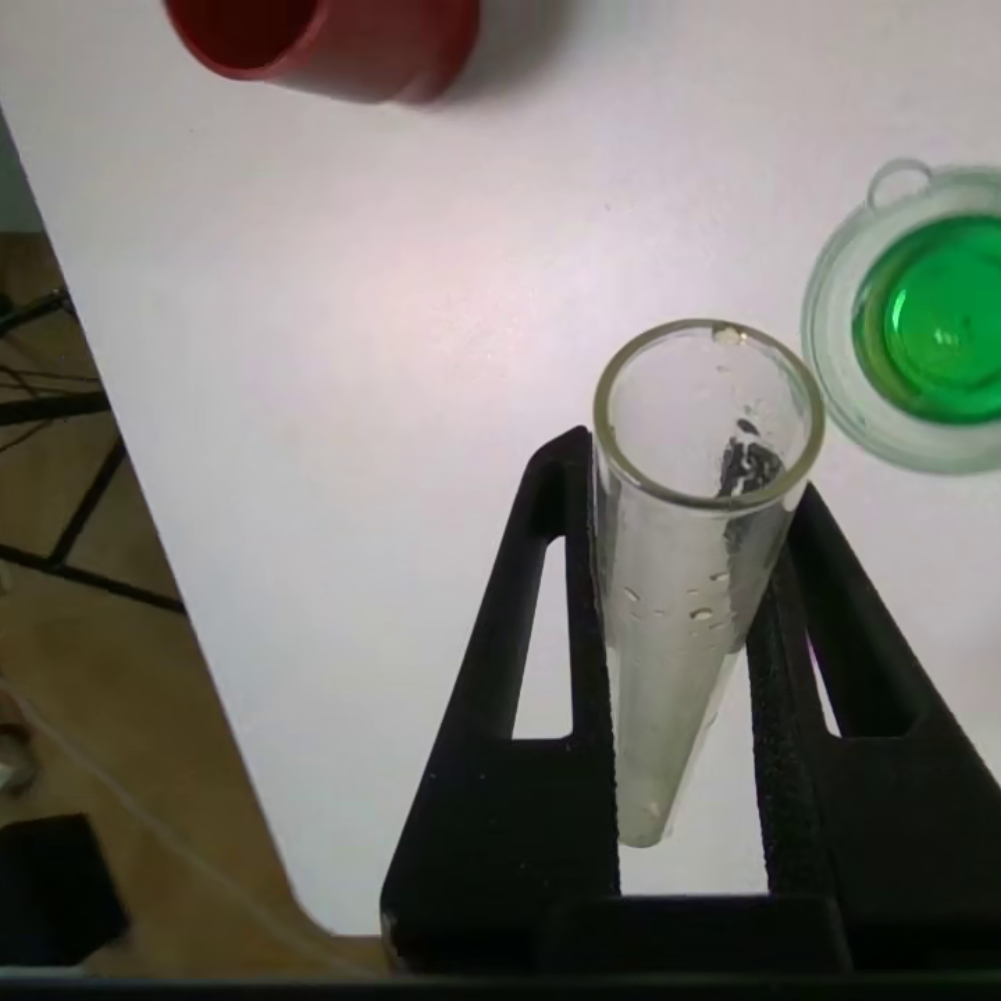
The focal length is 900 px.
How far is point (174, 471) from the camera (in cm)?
48.7
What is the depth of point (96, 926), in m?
1.94
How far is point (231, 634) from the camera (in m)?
0.49
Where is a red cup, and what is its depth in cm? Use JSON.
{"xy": [359, 50], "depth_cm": 30.2}
